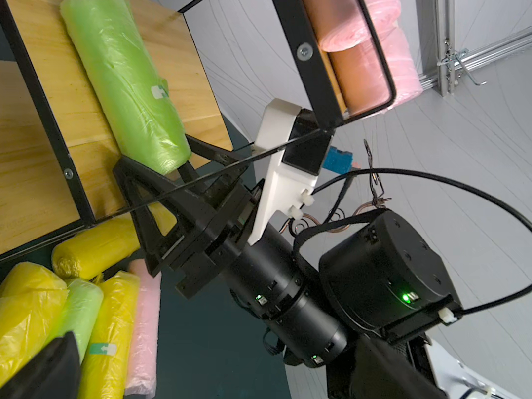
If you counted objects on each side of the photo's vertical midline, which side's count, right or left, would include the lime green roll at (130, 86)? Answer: left
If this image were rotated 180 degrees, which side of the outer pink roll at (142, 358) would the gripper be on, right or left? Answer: left
